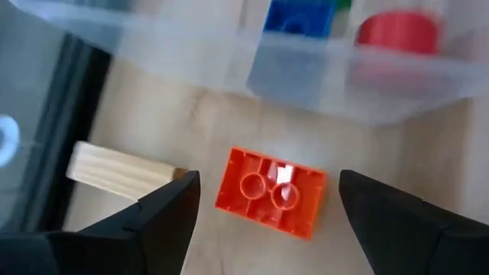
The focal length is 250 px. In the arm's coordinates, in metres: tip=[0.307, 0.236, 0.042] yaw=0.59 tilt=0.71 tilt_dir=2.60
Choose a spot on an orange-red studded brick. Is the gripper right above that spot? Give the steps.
Orange-red studded brick: at (269, 192)
Where the gripper would land: (277, 185)
Gap right in the image ≈ -0.004 m
Gap up in the image ≈ -0.004 m
Image right, in the arm's axes = (cos(yaw), sin(yaw)) = (cos(0.59), sin(0.59)) = (0.831, 0.556)
Image up, in the arm's axes = (-sin(yaw), cos(yaw)) = (-0.556, 0.831)
Move = gap right × image right + gap up × image up = -0.004 × (0.831, 0.556) + (-0.004) × (-0.556, 0.831) = (-0.001, -0.006) m
New position = tip + move = (0.307, 0.236) + (-0.001, -0.006) = (0.306, 0.230) m
Distance to move = √((-0.001)² + (-0.006)²) = 0.006 m
Lined up (within 0.02 m)? 0.006 < 0.02, so yes
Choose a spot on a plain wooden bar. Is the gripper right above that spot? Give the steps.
Plain wooden bar: at (122, 169)
Where the gripper would land: (277, 185)
Gap right in the image ≈ -0.096 m
Gap up in the image ≈ 0.013 m
Image right, in the arm's axes = (cos(yaw), sin(yaw)) = (cos(0.59), sin(0.59)) = (0.831, 0.556)
Image up, in the arm's axes = (-sin(yaw), cos(yaw)) = (-0.556, 0.831)
Move = gap right × image right + gap up × image up = -0.096 × (0.831, 0.556) + 0.013 × (-0.556, 0.831) = (-0.087, -0.043) m
New position = tip + move = (0.307, 0.236) + (-0.087, -0.043) = (0.220, 0.193) m
Distance to move = √((-0.087)² + (-0.043)²) = 0.097 m
Lined up (within 0.02 m)? 0.097 ≥ 0.02, so no
